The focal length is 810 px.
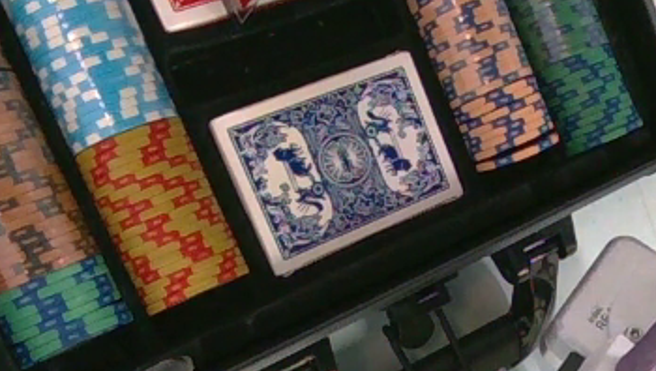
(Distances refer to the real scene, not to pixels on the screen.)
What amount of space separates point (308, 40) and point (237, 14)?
3.2cm

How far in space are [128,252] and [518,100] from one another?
16.8cm

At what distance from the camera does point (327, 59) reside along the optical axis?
34.2cm

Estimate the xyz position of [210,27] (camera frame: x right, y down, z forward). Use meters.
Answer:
(-0.044, -0.060, 0.329)

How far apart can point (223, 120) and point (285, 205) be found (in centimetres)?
3.9

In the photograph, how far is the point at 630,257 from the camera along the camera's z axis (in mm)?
220

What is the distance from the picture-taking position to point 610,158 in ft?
1.17

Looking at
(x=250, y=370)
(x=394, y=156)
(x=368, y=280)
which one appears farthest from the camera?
(x=394, y=156)

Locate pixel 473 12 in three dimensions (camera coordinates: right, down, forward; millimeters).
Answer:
(61, -72, 340)

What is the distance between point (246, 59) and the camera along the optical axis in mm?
333

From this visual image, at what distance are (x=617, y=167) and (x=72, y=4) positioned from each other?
0.23 m

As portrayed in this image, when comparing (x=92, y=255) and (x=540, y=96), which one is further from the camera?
(x=540, y=96)

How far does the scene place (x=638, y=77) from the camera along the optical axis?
36.9cm

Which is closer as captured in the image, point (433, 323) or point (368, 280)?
point (368, 280)

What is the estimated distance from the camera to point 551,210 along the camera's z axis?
1.090ft

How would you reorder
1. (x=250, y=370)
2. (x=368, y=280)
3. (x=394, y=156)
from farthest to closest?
1. (x=394, y=156)
2. (x=368, y=280)
3. (x=250, y=370)

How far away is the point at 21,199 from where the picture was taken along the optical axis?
27.5 cm

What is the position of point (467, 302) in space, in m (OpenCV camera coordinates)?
(0.065, 0.054, 0.368)

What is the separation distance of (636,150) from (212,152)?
189 mm

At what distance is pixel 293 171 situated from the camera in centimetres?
32.4

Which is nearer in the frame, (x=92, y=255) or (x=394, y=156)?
(x=92, y=255)

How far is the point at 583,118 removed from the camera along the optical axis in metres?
0.35

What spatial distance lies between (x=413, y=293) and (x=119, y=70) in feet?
0.43
